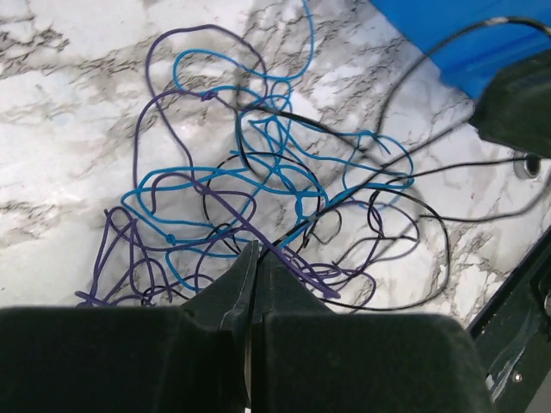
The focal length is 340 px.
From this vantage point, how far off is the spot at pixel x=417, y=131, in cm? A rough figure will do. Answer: Looks like 30 cm.
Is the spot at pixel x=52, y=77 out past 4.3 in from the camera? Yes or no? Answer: Yes
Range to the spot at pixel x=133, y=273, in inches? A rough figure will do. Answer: Roughly 8 in from the viewpoint.
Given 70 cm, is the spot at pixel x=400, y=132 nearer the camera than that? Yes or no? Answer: Yes
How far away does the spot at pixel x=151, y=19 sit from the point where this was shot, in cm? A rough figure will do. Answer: About 20 cm from the camera.
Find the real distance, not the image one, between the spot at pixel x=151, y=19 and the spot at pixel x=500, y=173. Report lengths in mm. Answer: I get 362 mm.
